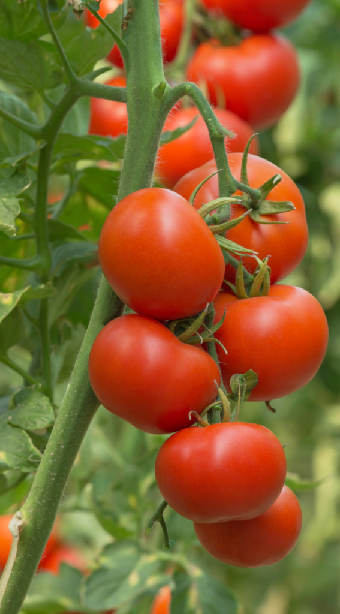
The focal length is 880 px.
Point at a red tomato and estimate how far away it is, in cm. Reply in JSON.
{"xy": [251, 231], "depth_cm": 46.1}
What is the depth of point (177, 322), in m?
0.44
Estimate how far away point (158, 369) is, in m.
0.42
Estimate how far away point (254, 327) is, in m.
0.45
